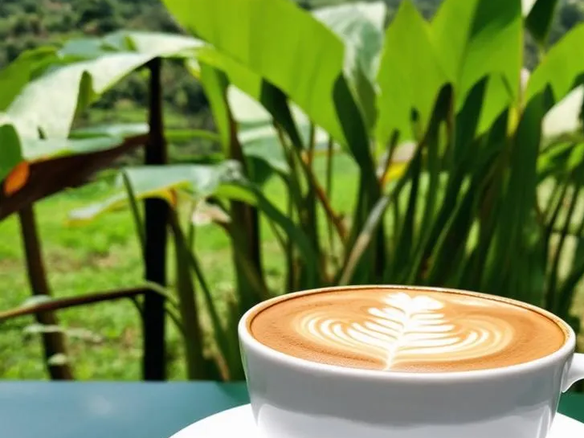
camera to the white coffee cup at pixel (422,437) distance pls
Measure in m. 0.363 meters or so.
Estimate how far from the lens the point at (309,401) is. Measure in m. 0.367 meters or so.
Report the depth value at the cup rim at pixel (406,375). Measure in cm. That's 35.6 centimeters.
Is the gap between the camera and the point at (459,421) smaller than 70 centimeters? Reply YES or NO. YES
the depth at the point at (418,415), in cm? Somewhere near 36.0 centimeters.
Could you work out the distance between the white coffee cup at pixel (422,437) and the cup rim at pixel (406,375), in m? The distance is about 0.019 meters.
